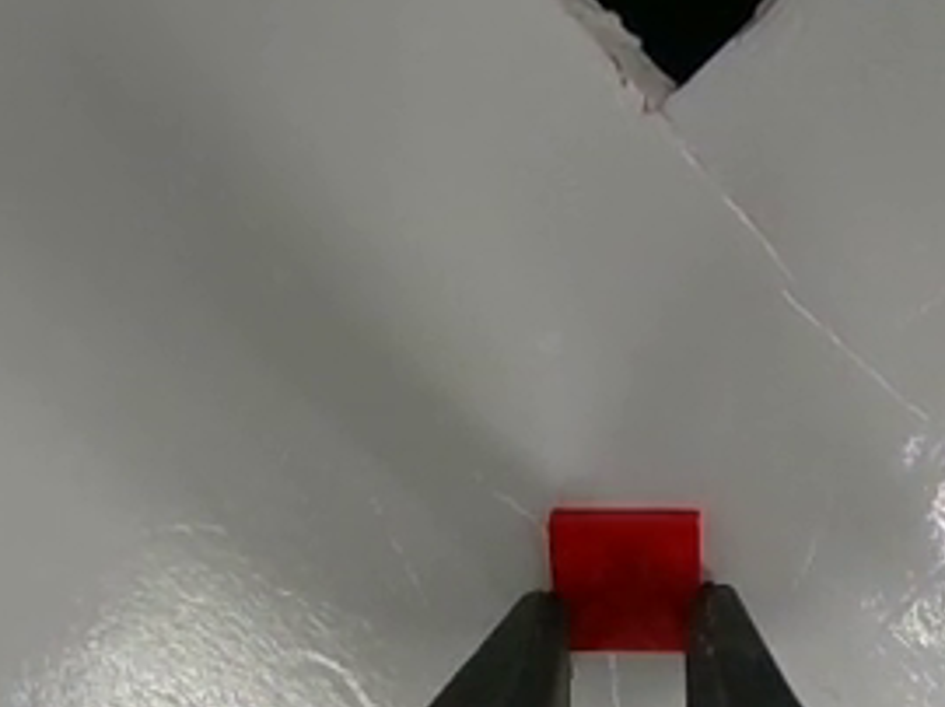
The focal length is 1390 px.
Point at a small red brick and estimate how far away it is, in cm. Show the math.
Position in the image: (624, 575)
Edge pixels: (551, 581), (701, 581)
Apparent size = 701 - 551 = 150 px
True size ~ 1.6 cm
Distance = focal length * true size / apparent size = 1390 * 1.6 / 150 = 14.8 cm
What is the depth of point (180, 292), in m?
0.140
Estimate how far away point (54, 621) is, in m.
0.156
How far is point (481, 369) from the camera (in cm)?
14.3
